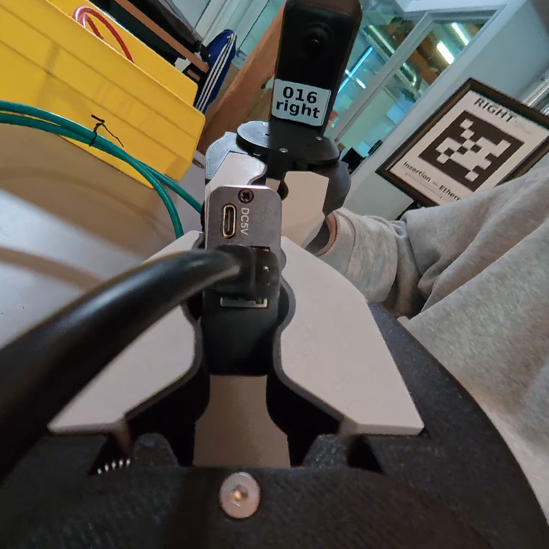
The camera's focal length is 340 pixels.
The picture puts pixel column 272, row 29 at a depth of 242.8 cm.
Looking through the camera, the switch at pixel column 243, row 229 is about 9.6 cm away.
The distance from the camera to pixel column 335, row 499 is 5.2 cm.
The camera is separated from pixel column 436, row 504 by 5.2 cm.
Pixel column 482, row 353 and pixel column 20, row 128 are 46.2 cm apart.
